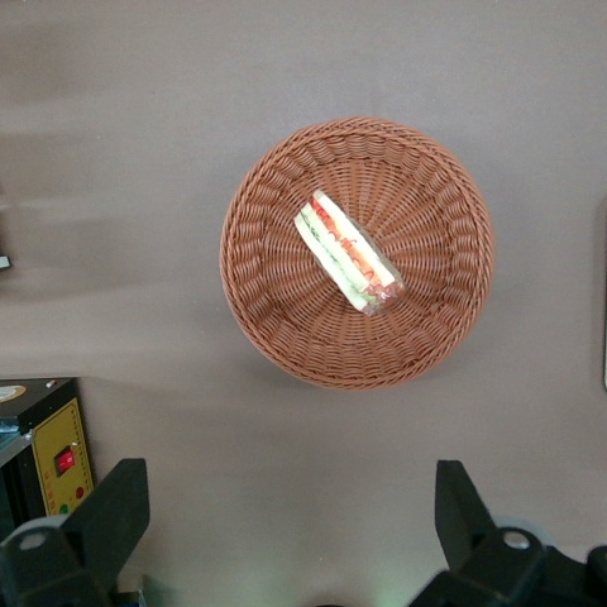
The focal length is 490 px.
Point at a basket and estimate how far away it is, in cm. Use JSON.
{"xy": [266, 304], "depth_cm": 57.5}
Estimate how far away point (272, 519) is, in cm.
66.5
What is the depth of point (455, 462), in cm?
14.2
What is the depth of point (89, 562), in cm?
11.3
